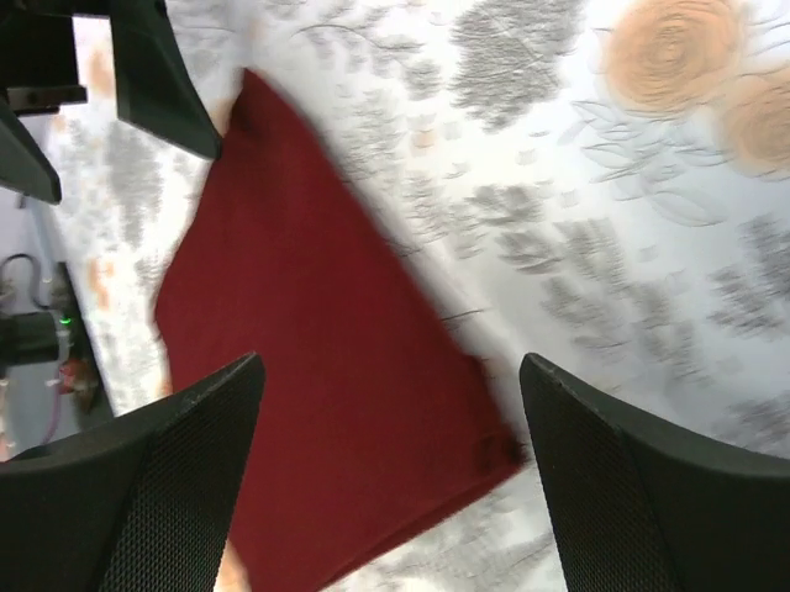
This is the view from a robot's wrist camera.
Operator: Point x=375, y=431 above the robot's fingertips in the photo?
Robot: no
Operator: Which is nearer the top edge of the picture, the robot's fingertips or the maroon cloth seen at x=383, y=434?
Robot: the robot's fingertips
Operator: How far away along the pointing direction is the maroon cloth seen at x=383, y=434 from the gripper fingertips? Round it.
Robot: approximately 2 centimeters
